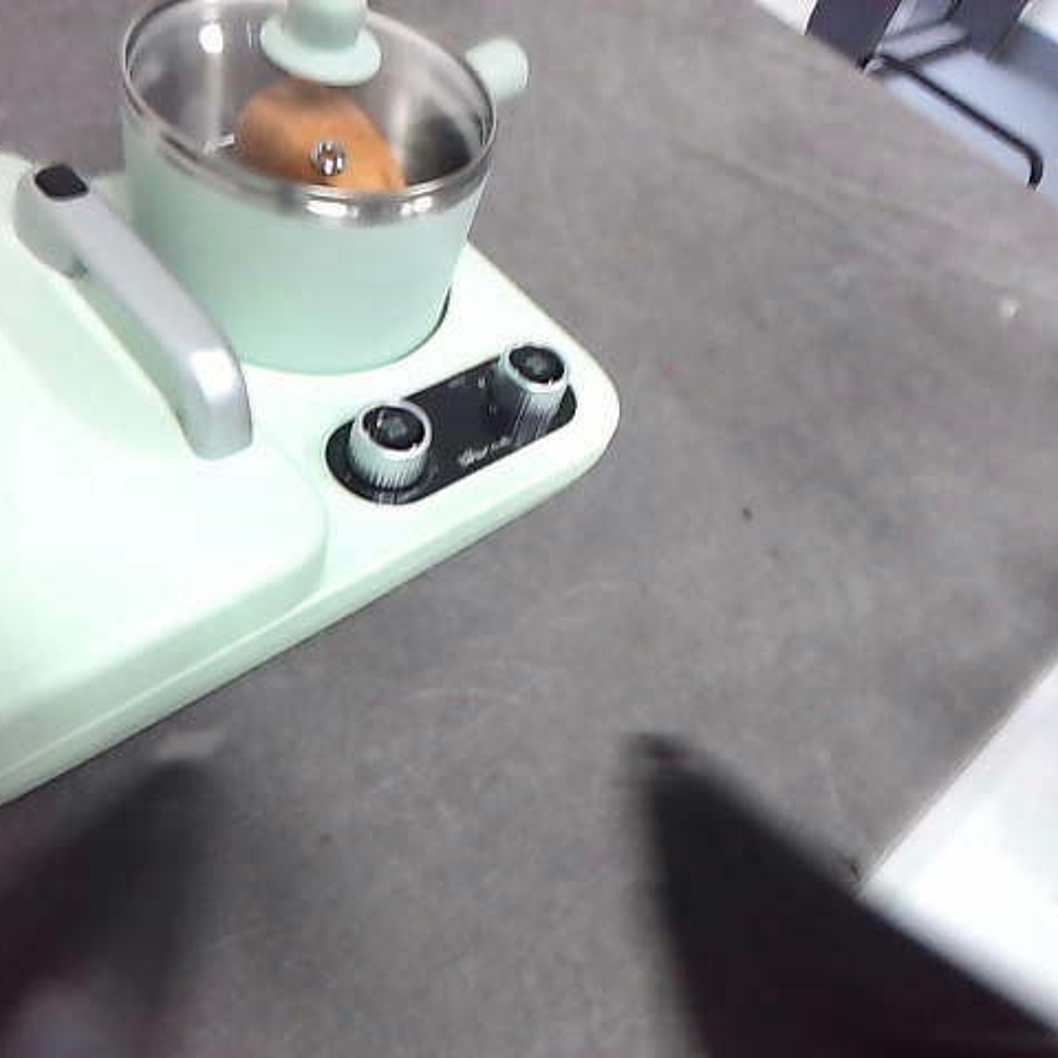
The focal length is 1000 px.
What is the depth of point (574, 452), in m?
0.452
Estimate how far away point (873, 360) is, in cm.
63.1
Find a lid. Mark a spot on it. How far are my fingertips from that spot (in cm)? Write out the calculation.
Where the fingertips would meet: at (432, 770), depth ~ 12.3 cm
Lid: at (199, 56), depth ~ 44.0 cm
Forward = object depth - fingertip depth = 44.0 - 12.3 = 31.7 cm
Right of the fingertips ~ -9.9 cm
Down from the fingertips ~ -23.7 cm
Distance = sqrt(forward**2 + right**2 + down**2) = sqrt(31.7**2 + (-9.9)**2 + (-23.7)**2) = 40.8 cm
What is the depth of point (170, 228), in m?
0.410
